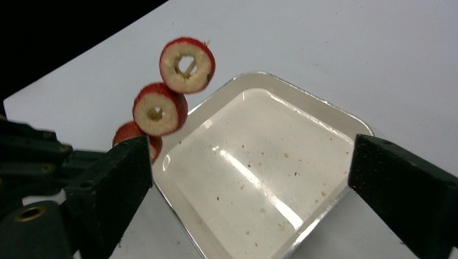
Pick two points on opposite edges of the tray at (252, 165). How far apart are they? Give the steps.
Actual span ≈ 15.0 cm
Edges: (190, 236), (315, 97)
Apparent span = √((315 - 190)² + (236 - 97)²) = 187 px
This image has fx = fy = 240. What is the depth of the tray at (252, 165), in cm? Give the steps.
Distance = focal length × actual span / apparent span = 240 × 15.0 / 187 = 19.3 cm
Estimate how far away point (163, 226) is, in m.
0.190
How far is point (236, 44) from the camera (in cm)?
32.1
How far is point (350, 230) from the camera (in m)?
0.153
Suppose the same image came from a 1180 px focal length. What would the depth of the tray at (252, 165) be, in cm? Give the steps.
Distance = focal length × actual span / apparent span = 1180 × 15.0 / 187 = 94.7 cm
